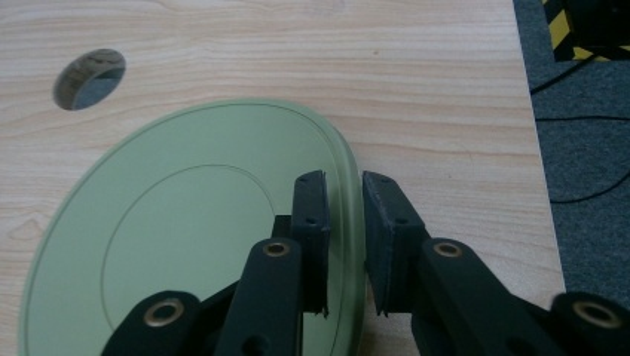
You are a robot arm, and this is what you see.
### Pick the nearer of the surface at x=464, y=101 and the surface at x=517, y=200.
the surface at x=517, y=200

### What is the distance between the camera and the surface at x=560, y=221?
around 71.2 centimeters

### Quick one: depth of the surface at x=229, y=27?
around 20.1 centimeters

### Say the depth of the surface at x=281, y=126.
around 14.8 centimeters

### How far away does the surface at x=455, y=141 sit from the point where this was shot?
around 14.4 centimeters

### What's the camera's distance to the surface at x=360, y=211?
around 10.4 centimeters

